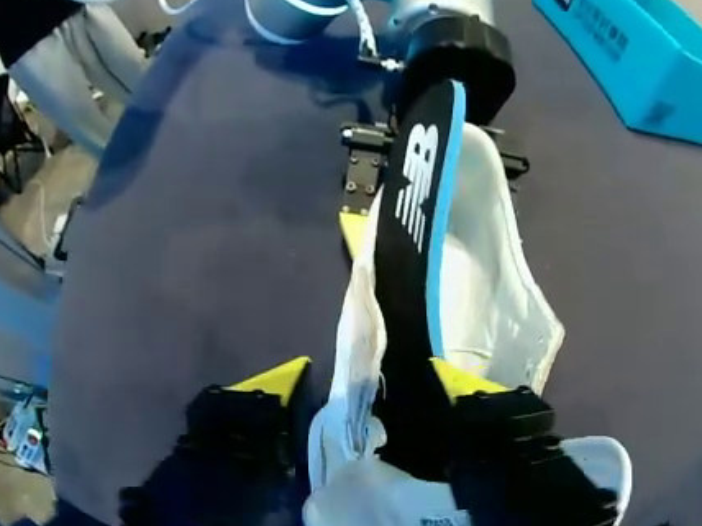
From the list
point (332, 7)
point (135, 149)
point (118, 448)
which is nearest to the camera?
point (118, 448)

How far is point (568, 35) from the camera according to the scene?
0.38 m

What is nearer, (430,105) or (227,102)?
(430,105)

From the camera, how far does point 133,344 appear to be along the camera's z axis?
9.02 inches

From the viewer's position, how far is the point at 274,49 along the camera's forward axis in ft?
1.20

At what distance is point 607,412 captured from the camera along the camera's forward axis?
0.20 m

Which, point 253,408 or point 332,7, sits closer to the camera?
point 253,408

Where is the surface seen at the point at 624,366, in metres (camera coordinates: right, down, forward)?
(0.223, 0.092, 0.211)

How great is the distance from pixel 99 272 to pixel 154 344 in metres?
0.10

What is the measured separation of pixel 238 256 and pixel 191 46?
0.35 meters

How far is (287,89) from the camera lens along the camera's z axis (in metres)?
0.33

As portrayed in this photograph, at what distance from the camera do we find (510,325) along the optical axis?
0.512 ft

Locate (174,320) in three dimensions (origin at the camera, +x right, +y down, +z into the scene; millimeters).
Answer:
(-135, 46, 238)

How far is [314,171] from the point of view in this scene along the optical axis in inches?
11.26

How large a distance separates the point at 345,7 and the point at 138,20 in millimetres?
2186

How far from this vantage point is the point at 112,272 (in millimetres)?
252

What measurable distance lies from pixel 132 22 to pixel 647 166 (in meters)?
2.52

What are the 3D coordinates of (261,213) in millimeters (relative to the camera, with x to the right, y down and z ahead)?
(-73, -39, 271)

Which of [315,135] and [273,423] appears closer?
[273,423]

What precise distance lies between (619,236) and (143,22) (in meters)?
2.51

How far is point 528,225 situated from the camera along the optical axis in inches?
10.34

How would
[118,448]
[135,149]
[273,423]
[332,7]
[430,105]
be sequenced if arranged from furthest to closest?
[135,149], [332,7], [118,448], [430,105], [273,423]

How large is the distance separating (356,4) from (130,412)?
1.216ft
